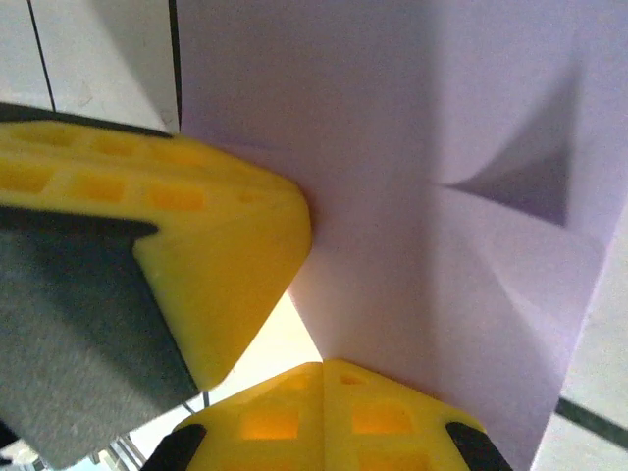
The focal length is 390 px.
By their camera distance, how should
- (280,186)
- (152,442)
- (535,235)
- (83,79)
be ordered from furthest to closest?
(152,442) → (83,79) → (280,186) → (535,235)

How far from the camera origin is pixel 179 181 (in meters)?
0.071

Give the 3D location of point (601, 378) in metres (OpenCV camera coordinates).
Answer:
(0.045, 0.022, 0.060)

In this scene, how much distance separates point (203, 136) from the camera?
0.106m

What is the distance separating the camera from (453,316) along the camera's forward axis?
0.240ft

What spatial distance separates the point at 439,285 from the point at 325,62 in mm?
48

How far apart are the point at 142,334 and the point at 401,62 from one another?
0.061m

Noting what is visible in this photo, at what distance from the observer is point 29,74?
176 mm

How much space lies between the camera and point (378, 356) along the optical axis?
8.9 cm

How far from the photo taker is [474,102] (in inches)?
2.33

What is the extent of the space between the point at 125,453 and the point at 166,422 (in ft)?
0.407

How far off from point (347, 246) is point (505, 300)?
0.108ft

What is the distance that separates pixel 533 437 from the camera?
0.070 meters

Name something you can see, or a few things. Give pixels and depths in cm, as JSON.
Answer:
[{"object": "paper", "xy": [422, 127], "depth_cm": 6.6}]

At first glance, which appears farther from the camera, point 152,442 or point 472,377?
point 152,442

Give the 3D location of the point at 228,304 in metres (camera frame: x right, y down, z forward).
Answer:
(-0.015, 0.011, 0.068)

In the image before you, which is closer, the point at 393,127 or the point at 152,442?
the point at 393,127

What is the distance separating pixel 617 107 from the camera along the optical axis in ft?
0.159
